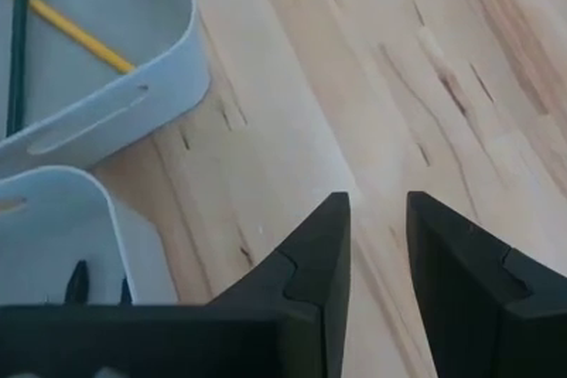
How far must the fingertips go to be at the dark green pencil at (19, 13)?
a. 44.5 inches
b. 22.3 inches
c. 11.1 inches
Answer: c
